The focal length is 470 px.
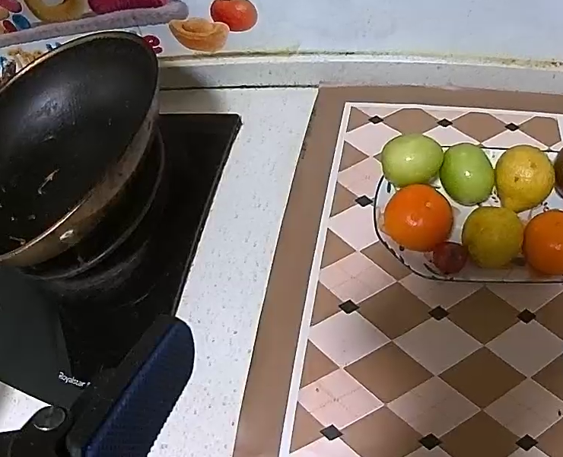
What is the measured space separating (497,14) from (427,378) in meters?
0.398

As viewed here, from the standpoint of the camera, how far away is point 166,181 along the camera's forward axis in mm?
556

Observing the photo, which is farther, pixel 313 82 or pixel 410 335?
pixel 313 82

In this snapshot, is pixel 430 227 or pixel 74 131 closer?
pixel 430 227

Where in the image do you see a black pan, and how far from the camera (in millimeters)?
[52,147], 545 millimeters

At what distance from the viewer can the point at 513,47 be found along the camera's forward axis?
479 millimetres

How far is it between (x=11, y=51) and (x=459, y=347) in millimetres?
800

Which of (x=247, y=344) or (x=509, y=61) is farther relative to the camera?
(x=509, y=61)

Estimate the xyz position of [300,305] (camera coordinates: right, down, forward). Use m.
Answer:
(0.017, 0.073, 0.440)

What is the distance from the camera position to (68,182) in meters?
0.518

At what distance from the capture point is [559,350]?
1.168ft

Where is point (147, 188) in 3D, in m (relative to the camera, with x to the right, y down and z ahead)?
(-0.141, -0.038, 0.475)

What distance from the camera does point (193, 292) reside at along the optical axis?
0.475 metres

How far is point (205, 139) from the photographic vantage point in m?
0.581

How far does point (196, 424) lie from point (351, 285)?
0.652ft

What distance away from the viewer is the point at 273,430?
38.4 centimetres

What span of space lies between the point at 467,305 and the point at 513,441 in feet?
0.441

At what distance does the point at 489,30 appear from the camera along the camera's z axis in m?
0.469
